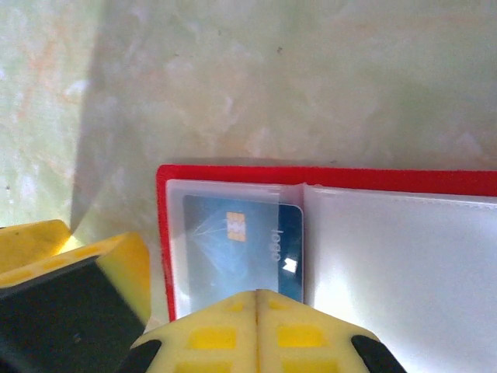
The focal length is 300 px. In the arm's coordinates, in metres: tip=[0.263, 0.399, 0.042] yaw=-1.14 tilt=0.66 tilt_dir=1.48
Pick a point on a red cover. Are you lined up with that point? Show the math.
Red cover: at (470, 183)
Where the gripper would land if lowered vertically: (289, 279)
Gap right in the image ≈ 0.052 m
Gap up in the image ≈ 0.037 m
Image right, in the arm's axes = (cos(yaw), sin(yaw)) = (cos(-1.14), sin(-1.14)) = (0.418, -0.909)
Image up, in the arm's axes = (-sin(yaw), cos(yaw)) = (0.909, 0.418)
Move = gap right × image right + gap up × image up = 0.052 × (0.418, -0.909) + 0.037 × (0.909, 0.418) = (0.055, -0.032) m
Goal = tip + move = (0.263, 0.399) + (0.055, -0.032) = (0.318, 0.367) m
Distance to move = √(0.055² + (-0.032)²) = 0.064 m
Lined up (within 0.02 m)? 0.064 ≥ 0.02, so no
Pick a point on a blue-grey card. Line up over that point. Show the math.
Blue-grey card: at (244, 244)
Where the gripper would land if lowered vertically: (289, 279)
Gap right in the image ≈ -0.020 m
Gap up in the image ≈ 0.011 m
Image right, in the arm's axes = (cos(yaw), sin(yaw)) = (cos(-1.14), sin(-1.14)) = (0.418, -0.909)
Image up, in the arm's axes = (-sin(yaw), cos(yaw)) = (0.909, 0.418)
Move = gap right × image right + gap up × image up = -0.020 × (0.418, -0.909) + 0.011 × (0.909, 0.418) = (0.002, 0.023) m
Goal = tip + move = (0.263, 0.399) + (0.002, 0.023) = (0.265, 0.422) m
Distance to move = √(0.002² + 0.023²) = 0.023 m
Already lined up (within 0.02 m)? 0.023 ≥ 0.02, so no
